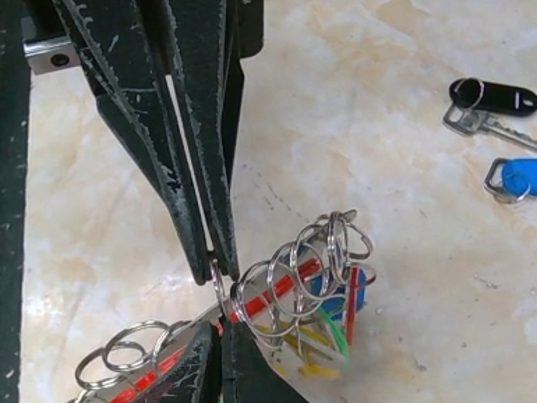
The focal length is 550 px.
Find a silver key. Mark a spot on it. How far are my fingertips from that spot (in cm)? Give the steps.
Where the fingertips would meet: pixel (226, 335), depth ≈ 14.9 cm
Silver key: pixel (465, 123), depth ≈ 30.1 cm
Forward = object depth − fingertip depth = 30.1 − 14.9 = 15.2 cm
Right of the fingertips ≈ 12.8 cm
Down from the fingertips ≈ -9.6 cm
Distance = √(forward² + right² + down²) = √(15.2² + 12.8² + (-9.6)²) = 22.1 cm
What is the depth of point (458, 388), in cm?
23.9
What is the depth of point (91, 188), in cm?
31.1
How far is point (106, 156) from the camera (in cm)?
32.0
